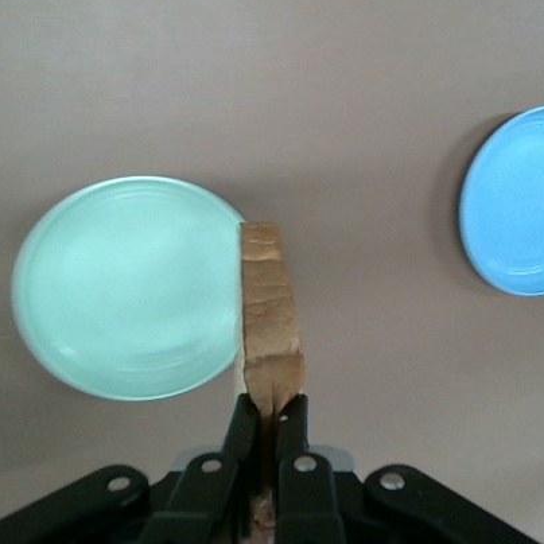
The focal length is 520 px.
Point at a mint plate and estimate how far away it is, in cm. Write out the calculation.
Location: (112, 288)
Endpoints: (121, 400), (130, 177)
Size in the image = √((130 - 121)² + (400 - 177)²) = 223 px
Physical size ≈ 19.7 cm
Depth = focal length · physical size / size in the image = 520 · 19.7 / 223 = 45.9 cm
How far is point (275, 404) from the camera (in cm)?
15.1
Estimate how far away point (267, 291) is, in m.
0.18
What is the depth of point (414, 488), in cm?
10.6
